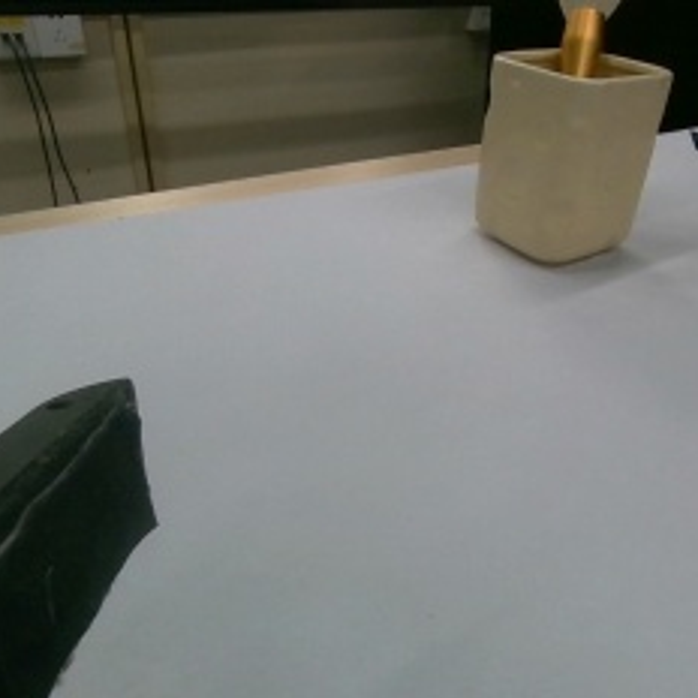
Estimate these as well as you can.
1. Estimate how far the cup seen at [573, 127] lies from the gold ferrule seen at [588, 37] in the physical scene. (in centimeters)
7.9
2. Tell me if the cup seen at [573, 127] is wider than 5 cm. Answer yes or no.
Yes
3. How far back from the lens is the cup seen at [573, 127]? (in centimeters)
34.3
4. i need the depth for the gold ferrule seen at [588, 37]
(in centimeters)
38.0
